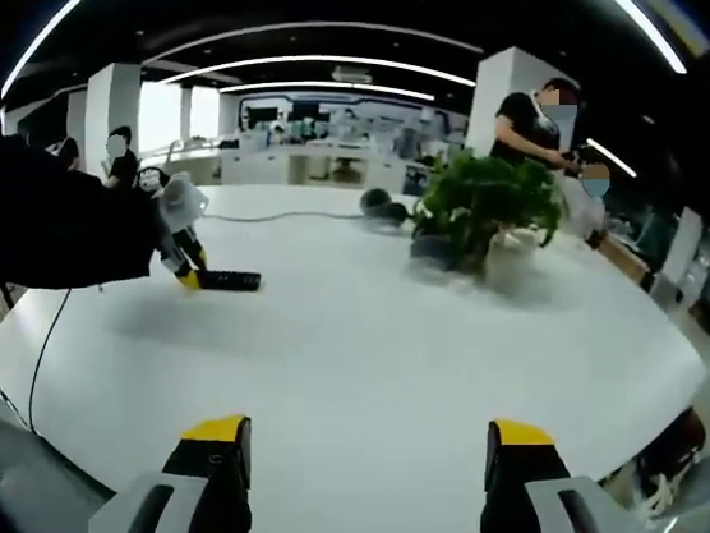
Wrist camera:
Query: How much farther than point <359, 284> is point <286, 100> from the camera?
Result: 4151 mm.
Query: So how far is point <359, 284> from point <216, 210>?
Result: 609 mm.
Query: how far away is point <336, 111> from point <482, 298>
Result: 5307 mm.
